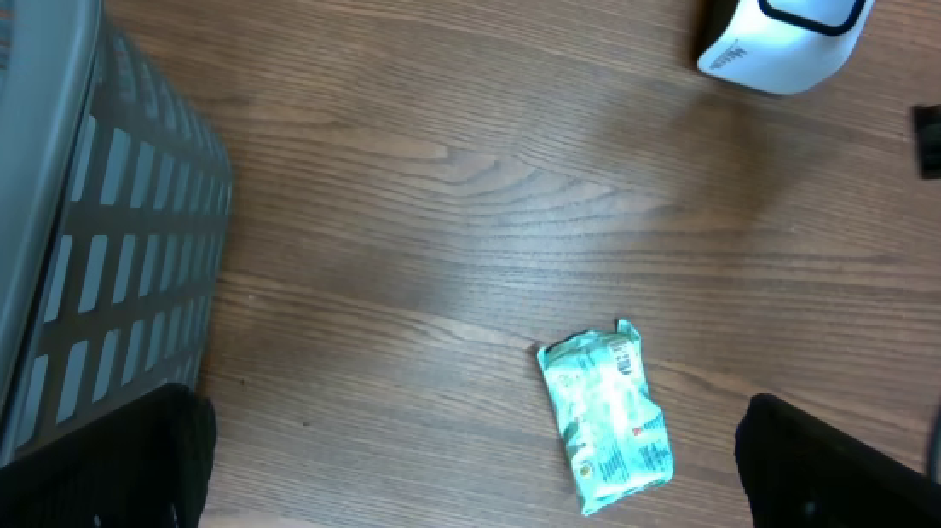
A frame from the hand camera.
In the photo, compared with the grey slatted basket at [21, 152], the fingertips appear lower.
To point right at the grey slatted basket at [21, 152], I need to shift 4.3 inches left and 1.1 inches up.
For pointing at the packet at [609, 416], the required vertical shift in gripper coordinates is down.
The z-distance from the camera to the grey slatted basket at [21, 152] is 5.2 inches.
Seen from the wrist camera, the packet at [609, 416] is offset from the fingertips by 3.8 inches right.
